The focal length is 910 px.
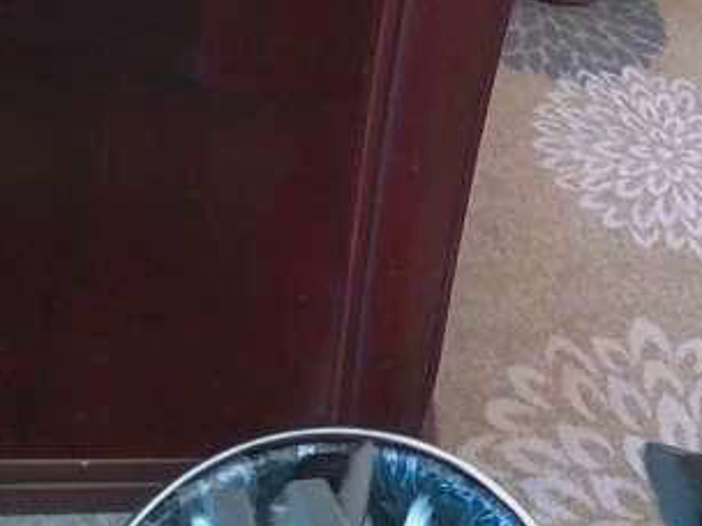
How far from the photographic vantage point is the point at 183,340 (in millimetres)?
652

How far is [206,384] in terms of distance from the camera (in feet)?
2.15

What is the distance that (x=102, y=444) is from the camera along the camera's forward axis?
2.121ft

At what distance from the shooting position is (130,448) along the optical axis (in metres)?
0.65

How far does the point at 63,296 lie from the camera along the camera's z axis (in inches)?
25.22

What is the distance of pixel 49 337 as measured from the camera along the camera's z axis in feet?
2.10

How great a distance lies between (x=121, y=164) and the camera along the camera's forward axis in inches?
23.63
